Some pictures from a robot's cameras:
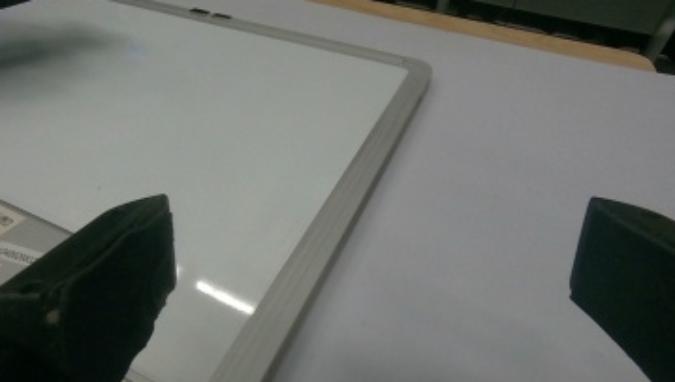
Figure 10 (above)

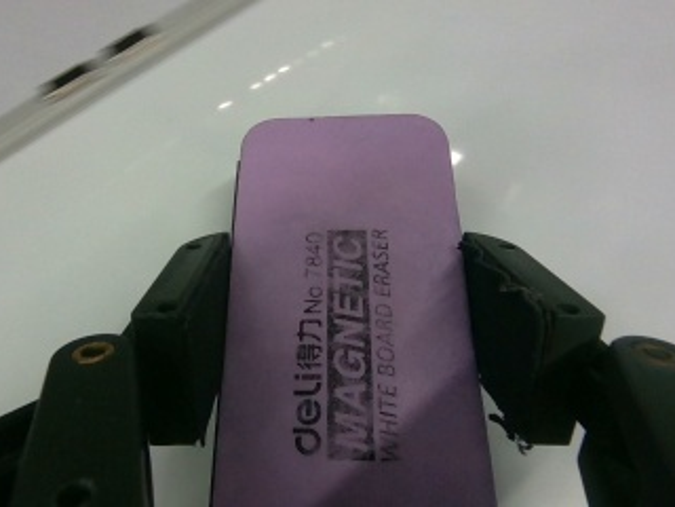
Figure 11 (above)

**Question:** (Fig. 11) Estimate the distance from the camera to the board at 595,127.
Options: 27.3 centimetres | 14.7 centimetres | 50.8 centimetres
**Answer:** 14.7 centimetres

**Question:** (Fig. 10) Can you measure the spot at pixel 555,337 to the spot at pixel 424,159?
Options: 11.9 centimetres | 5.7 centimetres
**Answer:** 11.9 centimetres

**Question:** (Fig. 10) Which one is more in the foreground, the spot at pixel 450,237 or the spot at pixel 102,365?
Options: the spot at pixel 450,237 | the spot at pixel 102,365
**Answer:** the spot at pixel 102,365

